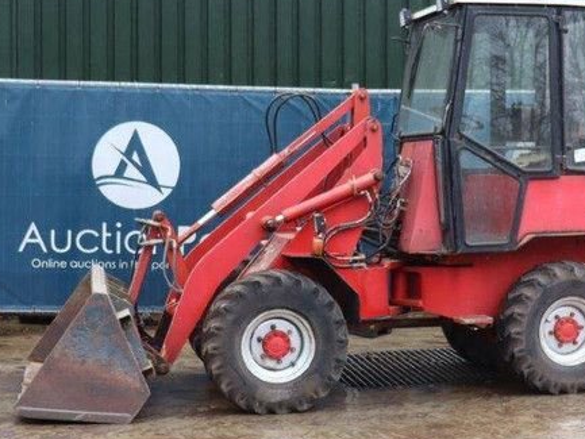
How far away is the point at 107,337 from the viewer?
23.4 feet

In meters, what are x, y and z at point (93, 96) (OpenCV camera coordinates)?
(-1.71, -1.07, 10.87)

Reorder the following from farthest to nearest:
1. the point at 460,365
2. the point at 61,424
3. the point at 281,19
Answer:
the point at 281,19 > the point at 460,365 > the point at 61,424

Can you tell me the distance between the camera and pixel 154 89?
431 inches

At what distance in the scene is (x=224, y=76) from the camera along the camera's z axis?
1273 centimetres

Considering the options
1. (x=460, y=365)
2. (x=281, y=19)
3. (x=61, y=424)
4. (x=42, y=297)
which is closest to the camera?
(x=61, y=424)

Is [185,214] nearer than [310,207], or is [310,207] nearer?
[310,207]

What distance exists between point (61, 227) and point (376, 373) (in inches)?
133

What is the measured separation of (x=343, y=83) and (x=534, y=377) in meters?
5.69

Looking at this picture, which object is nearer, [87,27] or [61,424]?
[61,424]

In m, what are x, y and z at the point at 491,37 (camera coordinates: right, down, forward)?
(1.27, -1.17, 7.83)

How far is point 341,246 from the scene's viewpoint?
786cm

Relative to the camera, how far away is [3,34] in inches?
489

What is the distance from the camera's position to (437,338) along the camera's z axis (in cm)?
1062

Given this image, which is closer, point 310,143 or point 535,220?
point 535,220

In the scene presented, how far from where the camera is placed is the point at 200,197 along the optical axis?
435 inches

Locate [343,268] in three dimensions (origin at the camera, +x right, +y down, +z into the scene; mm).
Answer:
(327, 308, 7871)

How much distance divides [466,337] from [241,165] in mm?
3106

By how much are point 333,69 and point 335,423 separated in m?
6.25

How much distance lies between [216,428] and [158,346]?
1.02 metres

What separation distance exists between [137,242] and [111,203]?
41cm

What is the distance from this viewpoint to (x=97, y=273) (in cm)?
787

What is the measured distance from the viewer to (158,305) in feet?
35.6
